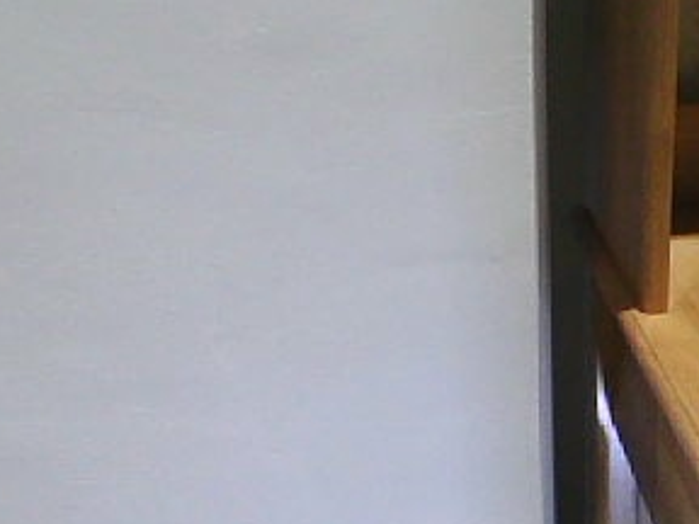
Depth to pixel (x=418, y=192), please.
28.9 in

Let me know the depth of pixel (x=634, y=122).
29.1 in

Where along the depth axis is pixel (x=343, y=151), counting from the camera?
28.7 in

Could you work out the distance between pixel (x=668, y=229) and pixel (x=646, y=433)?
4.9 in

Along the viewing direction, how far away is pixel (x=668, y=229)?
28.7 in

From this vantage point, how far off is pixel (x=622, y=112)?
30.6 in

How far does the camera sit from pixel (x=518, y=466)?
31.3 in

